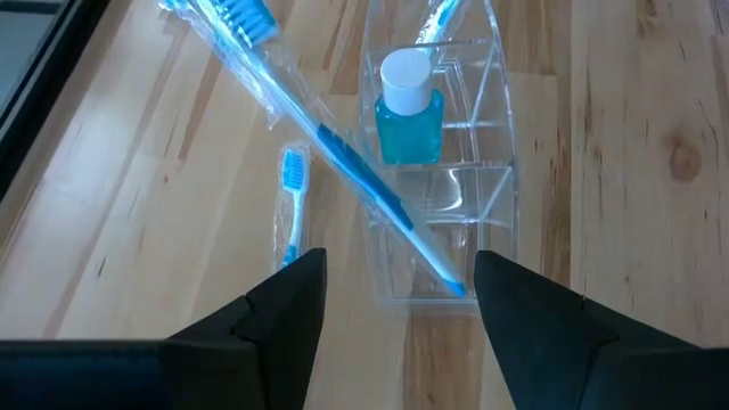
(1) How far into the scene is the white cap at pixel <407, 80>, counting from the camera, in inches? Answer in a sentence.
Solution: Along the camera's viewing axis, the white cap at pixel <407, 80> is 6.2 inches out.
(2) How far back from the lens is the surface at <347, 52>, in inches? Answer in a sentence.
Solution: From the viewpoint of this photo, the surface at <347, 52> is 11.4 inches away.
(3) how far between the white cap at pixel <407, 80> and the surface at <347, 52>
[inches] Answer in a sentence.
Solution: The white cap at pixel <407, 80> and the surface at <347, 52> sit about 6.0 inches from each other.
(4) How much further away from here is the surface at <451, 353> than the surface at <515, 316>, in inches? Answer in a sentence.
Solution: Measured from the camera, the surface at <451, 353> sits behind the surface at <515, 316> by 4.8 inches.
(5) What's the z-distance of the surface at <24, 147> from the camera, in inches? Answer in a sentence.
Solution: Relative to the camera, the surface at <24, 147> sits at a depth of 11.5 inches.
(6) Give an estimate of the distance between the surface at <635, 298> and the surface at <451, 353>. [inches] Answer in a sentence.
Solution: As the crow flies, the surface at <635, 298> to the surface at <451, 353> is 4.2 inches.
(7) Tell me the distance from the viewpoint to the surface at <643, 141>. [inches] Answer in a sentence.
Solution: The distance from the camera to the surface at <643, 141> is 9.2 inches.
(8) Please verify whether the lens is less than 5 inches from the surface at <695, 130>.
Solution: no
